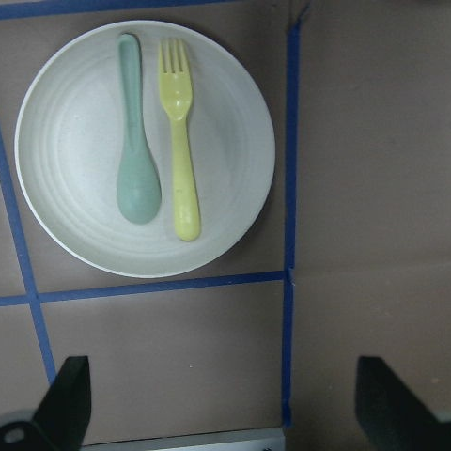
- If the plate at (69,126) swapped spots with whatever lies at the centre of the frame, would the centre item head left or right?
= left
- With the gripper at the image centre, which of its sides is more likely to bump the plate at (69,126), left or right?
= left
